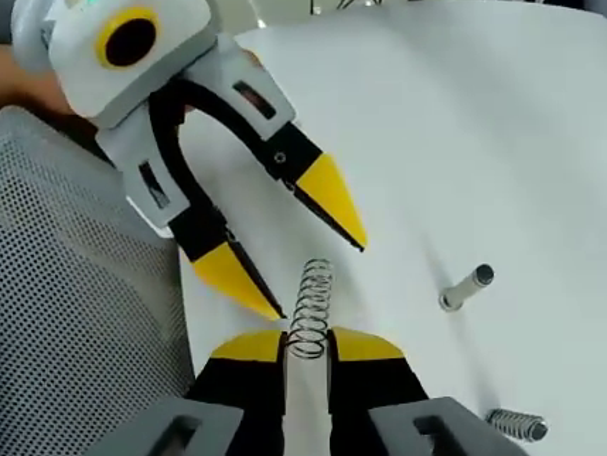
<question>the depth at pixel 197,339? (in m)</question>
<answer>About 0.196 metres</answer>
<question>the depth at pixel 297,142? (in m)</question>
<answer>About 0.137 metres</answer>
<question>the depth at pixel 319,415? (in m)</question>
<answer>About 0.163 metres</answer>
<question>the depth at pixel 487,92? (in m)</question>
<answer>About 0.265 metres</answer>
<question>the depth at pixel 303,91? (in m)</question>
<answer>About 0.298 metres</answer>
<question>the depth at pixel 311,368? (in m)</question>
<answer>About 0.179 metres</answer>
